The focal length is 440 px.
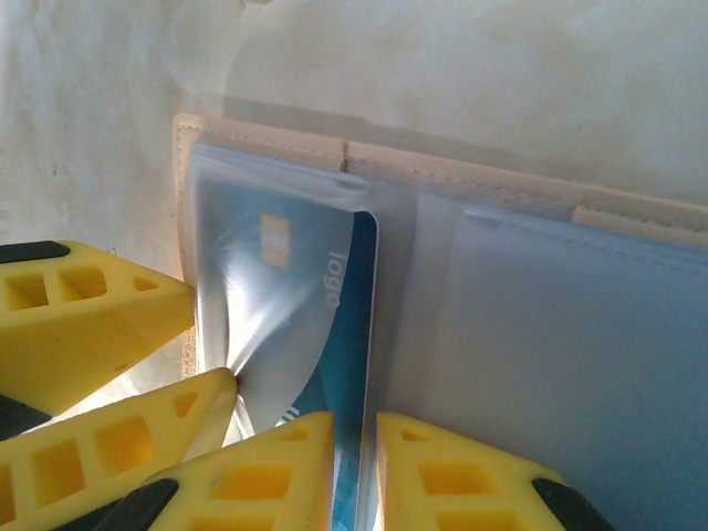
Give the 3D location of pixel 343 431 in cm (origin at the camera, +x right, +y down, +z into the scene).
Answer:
(-0.2, 3.7, 10.0)

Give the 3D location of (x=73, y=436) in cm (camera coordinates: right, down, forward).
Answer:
(-5.5, 3.3, 8.5)

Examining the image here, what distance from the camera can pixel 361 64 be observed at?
0.089 meters

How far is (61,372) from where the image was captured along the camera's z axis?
11.8 centimetres

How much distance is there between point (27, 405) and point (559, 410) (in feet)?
0.450

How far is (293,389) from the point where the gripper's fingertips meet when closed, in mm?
22

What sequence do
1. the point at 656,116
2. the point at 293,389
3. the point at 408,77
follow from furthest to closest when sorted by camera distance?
the point at 293,389, the point at 408,77, the point at 656,116

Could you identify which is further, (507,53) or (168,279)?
(168,279)

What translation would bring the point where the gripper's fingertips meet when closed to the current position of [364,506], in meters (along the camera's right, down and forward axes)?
(0.002, 0.020, 0.009)

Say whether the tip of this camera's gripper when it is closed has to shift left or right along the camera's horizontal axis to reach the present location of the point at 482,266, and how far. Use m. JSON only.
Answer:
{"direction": "right", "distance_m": 0.023}

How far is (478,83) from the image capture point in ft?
0.247

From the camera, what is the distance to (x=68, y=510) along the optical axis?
0.076m

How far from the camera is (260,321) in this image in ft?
0.374

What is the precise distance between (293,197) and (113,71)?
99 mm

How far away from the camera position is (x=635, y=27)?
6.1cm

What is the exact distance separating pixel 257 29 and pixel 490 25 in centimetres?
5.9

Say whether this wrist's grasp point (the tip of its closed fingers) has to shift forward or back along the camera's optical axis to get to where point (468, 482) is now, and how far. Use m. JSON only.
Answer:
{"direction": "back", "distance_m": 0.022}

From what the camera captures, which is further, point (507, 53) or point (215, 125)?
point (215, 125)

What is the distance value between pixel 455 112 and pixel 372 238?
0.029 m

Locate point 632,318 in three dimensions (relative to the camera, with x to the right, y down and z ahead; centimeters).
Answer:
(4.2, 0.7, 6.5)

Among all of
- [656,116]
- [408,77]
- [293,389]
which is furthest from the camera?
[293,389]

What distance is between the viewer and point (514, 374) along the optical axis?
0.254ft

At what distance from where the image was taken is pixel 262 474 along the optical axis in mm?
71

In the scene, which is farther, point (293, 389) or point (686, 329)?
point (293, 389)

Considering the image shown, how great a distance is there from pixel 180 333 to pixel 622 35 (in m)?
0.127

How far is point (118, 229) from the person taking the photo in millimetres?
163

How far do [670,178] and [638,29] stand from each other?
0.021 m
